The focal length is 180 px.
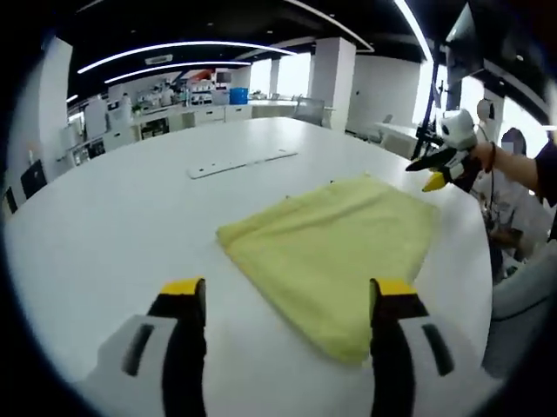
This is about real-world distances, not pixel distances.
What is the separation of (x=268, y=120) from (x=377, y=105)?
13.512ft

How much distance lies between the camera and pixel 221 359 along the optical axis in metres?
0.106

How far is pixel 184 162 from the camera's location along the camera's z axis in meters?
0.418

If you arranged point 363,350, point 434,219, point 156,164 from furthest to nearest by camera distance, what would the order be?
point 156,164 > point 434,219 > point 363,350

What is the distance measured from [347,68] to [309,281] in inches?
178.09

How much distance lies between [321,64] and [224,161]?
4229mm

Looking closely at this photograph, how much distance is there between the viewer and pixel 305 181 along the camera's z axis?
1.203ft

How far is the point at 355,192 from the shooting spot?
13.15 inches

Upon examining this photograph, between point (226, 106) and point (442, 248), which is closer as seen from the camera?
point (442, 248)

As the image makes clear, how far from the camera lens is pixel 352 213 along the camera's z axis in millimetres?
281

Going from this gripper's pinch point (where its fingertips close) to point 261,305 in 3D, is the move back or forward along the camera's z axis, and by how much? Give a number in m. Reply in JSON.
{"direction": "forward", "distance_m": 0.032}

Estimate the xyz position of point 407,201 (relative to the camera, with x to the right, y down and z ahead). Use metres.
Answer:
(0.256, -0.012, 0.328)

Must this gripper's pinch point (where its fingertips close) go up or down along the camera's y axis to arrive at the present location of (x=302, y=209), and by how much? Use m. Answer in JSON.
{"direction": "up", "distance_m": 0.047}

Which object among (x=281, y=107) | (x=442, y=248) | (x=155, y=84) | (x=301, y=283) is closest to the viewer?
(x=301, y=283)

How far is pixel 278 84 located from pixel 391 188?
19.573 feet

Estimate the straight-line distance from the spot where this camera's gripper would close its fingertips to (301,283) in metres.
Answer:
0.061

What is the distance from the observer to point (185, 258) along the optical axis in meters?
0.189

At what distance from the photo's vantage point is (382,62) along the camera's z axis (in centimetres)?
301.6

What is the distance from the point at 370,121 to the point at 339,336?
16.164 feet

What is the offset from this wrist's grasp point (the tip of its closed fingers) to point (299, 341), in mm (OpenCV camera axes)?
(15, 65, 4)

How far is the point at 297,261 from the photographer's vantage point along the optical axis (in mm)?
199

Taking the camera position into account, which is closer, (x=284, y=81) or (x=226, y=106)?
(x=226, y=106)

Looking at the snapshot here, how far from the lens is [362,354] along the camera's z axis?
4.37 inches

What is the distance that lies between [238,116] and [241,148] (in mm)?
1961

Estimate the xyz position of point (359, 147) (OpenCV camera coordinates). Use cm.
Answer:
(28.2, -23.2, 64.6)

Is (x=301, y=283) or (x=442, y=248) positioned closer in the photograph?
(x=301, y=283)

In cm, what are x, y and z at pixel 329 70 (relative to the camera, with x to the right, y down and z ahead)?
(94.7, -295.4, 311.3)
